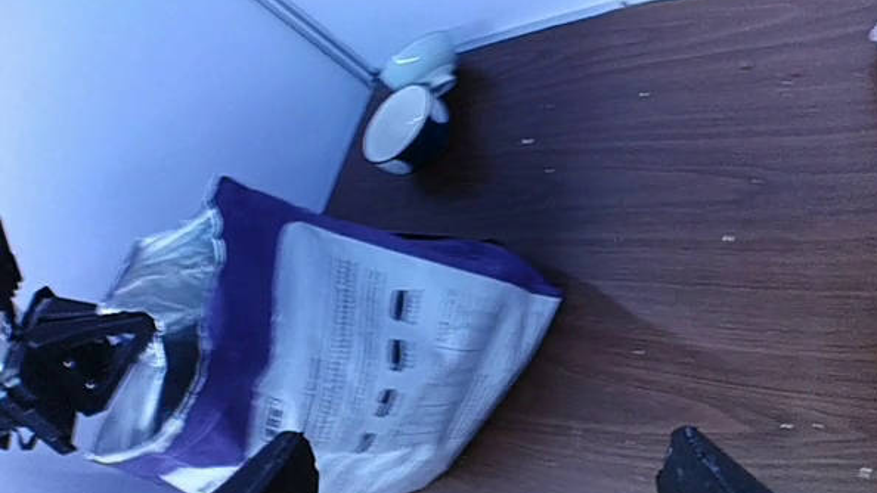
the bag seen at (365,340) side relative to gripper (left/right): left
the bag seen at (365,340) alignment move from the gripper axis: left by 6.1 centimetres, then down by 8.1 centimetres
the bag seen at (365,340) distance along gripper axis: 13.2 centimetres
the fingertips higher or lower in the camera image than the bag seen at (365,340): lower
